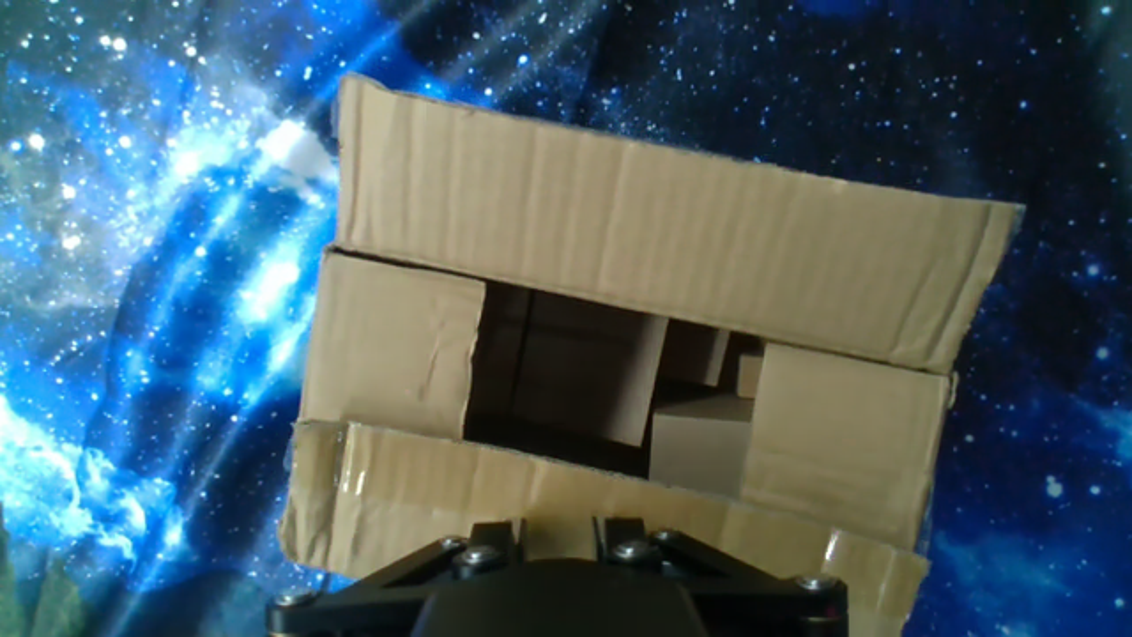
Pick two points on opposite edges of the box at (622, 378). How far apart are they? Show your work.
True size ≈ 20.7 cm
Opposite edges: (314, 319), (936, 439)
Apparent size = √((936 - 314)² + (439 - 319)²) = 633 px
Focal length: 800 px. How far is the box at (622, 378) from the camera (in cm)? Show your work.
Depth = focal length · true size / apparent size = 800 · 20.7 / 633 = 26.2 cm
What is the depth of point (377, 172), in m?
0.25
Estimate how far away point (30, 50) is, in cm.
42.1
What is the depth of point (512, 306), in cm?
34.1
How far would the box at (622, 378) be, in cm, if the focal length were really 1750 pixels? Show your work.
Depth = focal length · true size / apparent size = 1750 · 20.7 / 633 = 57.2 cm
